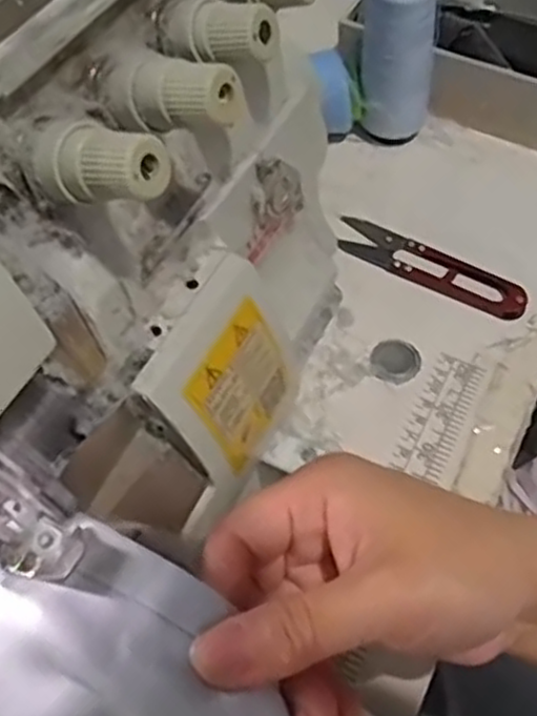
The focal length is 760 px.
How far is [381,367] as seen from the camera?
397 mm

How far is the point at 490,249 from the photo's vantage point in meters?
0.44

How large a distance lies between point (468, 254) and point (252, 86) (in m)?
0.18

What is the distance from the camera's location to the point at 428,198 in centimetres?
46.5

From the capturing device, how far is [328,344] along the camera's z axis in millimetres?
411

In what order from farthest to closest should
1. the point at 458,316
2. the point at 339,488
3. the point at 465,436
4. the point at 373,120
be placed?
the point at 373,120 > the point at 458,316 > the point at 465,436 > the point at 339,488

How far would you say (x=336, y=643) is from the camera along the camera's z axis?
0.23 metres

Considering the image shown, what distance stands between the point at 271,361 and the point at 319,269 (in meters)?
0.09

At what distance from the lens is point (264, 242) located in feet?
1.15

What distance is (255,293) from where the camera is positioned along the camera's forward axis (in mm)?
312

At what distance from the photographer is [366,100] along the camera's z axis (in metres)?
0.46

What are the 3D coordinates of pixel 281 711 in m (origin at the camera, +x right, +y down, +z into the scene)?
(0.005, 0.104, 0.235)

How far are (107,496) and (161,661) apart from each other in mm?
70

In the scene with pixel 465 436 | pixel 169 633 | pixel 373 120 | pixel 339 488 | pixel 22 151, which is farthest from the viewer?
pixel 373 120

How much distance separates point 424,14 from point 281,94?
0.15 m

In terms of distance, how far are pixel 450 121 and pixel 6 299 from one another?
0.38 meters

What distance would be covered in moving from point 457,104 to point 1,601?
0.39m

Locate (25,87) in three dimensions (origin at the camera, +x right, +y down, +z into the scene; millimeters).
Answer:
(-63, -72, 210)

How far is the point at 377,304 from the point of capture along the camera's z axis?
0.42 m

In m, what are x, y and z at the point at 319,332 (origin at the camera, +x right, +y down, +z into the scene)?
(0.030, -0.014, 0.420)

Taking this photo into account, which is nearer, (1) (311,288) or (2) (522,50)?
(1) (311,288)

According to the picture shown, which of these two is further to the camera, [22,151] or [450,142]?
[450,142]
